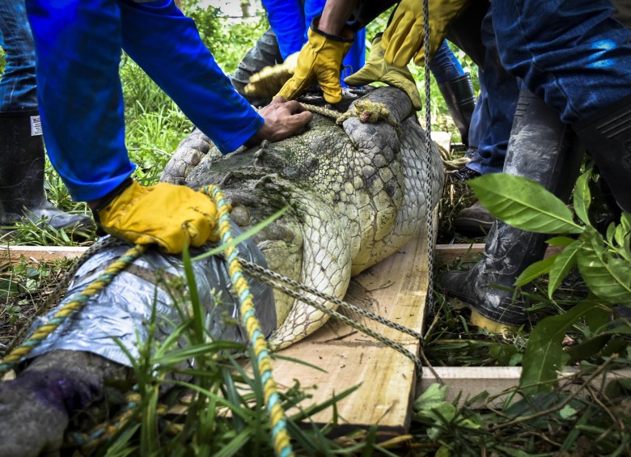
which farther the yellow rubber glove located at (161, 216) vs the blue jeans located at (493, 108): The blue jeans
farther from camera (the muddy boot located at (509, 243) vs the surface at (580, 252)): The muddy boot located at (509, 243)
the wooden plank located at (365, 352) depth from viewpoint: 1.5 m
which farther the surface at (451, 314) vs the surface at (556, 211): The surface at (451, 314)
the surface at (625, 74) observed depth: 1.5 m
